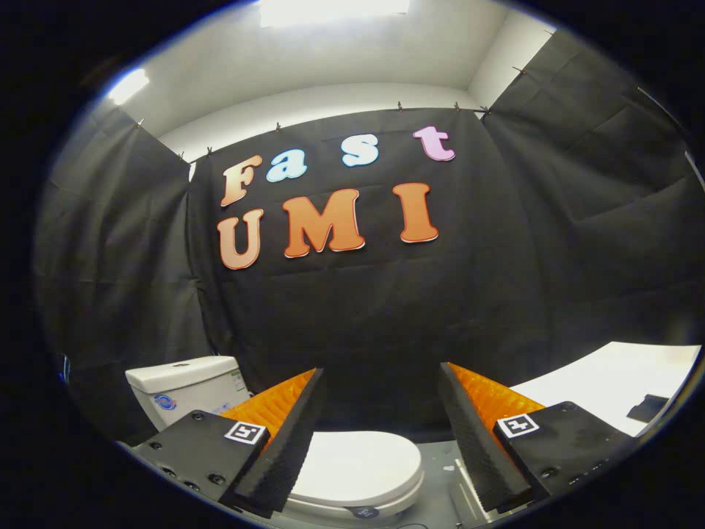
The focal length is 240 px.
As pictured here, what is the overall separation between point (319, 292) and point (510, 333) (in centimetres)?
99.2

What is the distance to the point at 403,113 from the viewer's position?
3.995 ft

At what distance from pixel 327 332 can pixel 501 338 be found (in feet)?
2.88

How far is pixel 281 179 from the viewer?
1295 mm

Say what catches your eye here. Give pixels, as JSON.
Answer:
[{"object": "white tabletop", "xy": [609, 382]}]

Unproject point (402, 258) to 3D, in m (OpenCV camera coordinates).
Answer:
(0.236, -0.034, 1.101)

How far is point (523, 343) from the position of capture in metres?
0.91

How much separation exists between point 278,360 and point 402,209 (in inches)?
45.10

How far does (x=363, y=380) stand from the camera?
1077 millimetres

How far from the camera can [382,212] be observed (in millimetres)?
1147

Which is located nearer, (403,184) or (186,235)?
(403,184)

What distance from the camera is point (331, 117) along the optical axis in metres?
1.31

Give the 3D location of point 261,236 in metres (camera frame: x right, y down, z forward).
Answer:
(-0.524, -0.179, 1.271)

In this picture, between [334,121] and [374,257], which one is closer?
[374,257]

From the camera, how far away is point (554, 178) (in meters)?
0.76

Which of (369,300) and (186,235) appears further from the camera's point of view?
(186,235)

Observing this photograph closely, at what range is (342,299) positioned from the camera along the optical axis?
44.77 inches

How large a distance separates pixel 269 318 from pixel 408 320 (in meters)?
0.74
